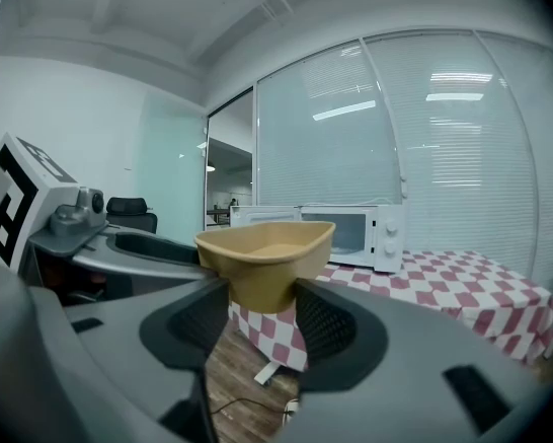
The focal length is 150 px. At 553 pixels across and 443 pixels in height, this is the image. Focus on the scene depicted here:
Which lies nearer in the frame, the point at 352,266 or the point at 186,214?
the point at 352,266

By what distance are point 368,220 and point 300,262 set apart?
0.554 meters

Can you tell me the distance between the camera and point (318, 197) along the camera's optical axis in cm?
103.1

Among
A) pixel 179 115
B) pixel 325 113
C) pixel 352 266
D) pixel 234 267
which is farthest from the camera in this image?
pixel 179 115

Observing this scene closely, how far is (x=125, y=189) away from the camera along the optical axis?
1.035 meters

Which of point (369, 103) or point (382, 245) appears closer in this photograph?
point (382, 245)

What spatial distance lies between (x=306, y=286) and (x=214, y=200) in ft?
6.560

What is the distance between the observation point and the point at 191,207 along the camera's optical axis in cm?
165.4

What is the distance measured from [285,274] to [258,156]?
132.6cm

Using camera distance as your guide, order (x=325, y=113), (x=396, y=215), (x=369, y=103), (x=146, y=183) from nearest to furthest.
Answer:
(x=396, y=215), (x=369, y=103), (x=325, y=113), (x=146, y=183)

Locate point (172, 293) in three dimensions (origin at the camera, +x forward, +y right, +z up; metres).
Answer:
(0.071, -0.056, -0.042)

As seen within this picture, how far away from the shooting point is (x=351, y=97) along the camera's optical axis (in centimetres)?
81.9

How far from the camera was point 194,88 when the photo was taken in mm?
1569

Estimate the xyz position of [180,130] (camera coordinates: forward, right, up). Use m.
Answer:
(1.447, -1.151, 1.099)

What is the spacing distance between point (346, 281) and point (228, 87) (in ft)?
7.335

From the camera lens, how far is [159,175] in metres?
1.308

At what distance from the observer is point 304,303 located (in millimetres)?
103

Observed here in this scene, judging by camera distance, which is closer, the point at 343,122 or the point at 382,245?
the point at 382,245

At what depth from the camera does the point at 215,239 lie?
162 millimetres

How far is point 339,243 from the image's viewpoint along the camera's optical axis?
2.529 feet

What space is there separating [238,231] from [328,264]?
0.575 m

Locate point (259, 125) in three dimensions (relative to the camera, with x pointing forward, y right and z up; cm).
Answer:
(124.4, -14.1, 88.7)

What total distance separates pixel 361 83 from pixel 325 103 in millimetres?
301
